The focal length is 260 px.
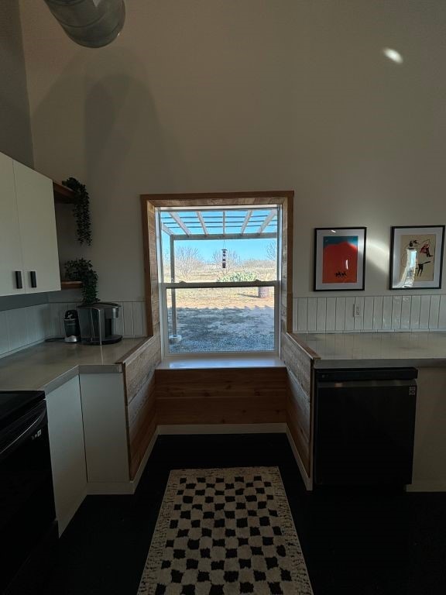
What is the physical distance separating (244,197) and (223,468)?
2.21 meters

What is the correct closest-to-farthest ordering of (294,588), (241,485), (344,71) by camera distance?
(294,588) < (241,485) < (344,71)

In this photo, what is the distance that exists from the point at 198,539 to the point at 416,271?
2606 millimetres

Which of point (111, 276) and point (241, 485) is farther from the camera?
point (111, 276)

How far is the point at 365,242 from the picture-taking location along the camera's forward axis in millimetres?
2289

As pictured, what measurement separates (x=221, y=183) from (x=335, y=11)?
1.63 m

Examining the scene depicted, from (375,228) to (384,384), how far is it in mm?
1366

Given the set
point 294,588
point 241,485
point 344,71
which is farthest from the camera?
point 344,71

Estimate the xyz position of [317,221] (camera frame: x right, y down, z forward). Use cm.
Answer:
(85, -68, 229)

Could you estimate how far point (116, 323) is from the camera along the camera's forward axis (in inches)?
93.2

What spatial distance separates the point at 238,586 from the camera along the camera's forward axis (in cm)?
123

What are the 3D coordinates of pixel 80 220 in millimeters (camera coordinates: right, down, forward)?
(-1221, -659, 2197)

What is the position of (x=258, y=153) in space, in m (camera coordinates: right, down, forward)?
(0.31, -1.25, 2.23)

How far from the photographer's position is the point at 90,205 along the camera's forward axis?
2.28 m

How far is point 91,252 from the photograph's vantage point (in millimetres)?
2314

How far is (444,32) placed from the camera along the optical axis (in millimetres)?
2107

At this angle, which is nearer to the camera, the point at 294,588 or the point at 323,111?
the point at 294,588

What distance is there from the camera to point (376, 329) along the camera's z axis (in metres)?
2.36

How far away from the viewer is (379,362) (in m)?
1.65

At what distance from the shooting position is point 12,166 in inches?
61.1

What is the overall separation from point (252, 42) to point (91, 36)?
1.26 m

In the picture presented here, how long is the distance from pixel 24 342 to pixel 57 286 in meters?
0.58

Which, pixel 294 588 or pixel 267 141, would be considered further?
pixel 267 141
